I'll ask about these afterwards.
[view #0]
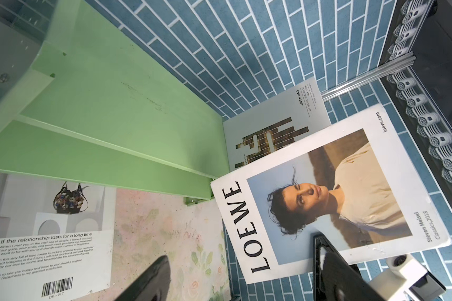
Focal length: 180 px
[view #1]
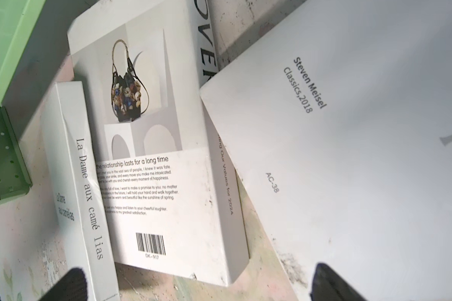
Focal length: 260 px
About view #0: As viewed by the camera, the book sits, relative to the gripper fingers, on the right.
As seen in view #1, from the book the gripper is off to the right.
